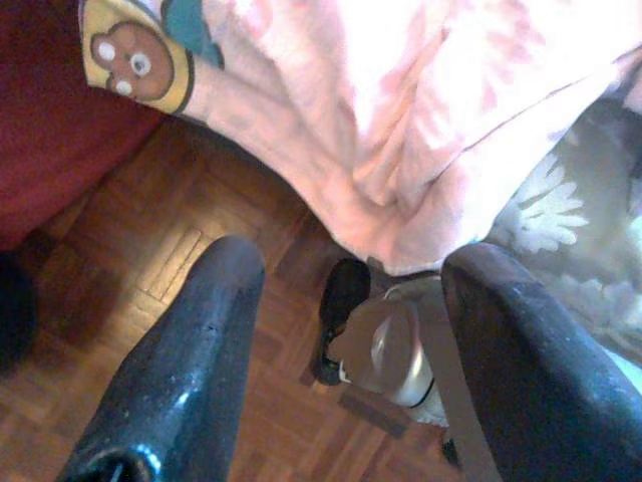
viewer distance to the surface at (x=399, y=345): 273 millimeters
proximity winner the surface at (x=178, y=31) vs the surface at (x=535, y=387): the surface at (x=535, y=387)
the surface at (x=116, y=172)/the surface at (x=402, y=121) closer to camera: the surface at (x=402, y=121)
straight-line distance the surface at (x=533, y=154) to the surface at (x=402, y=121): 73 millimeters
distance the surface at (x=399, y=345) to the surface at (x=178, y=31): 246 millimeters
